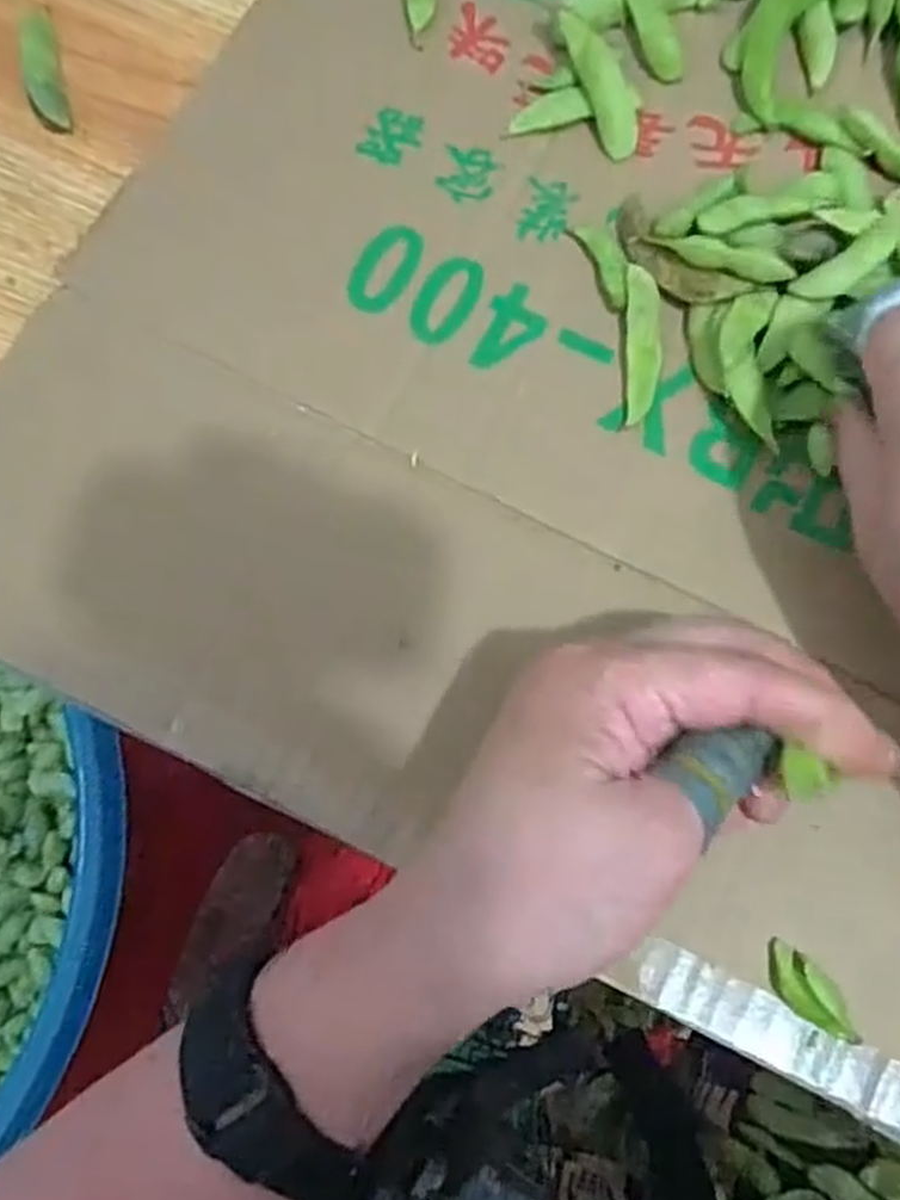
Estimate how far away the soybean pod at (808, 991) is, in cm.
26.7
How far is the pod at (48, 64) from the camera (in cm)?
33.7
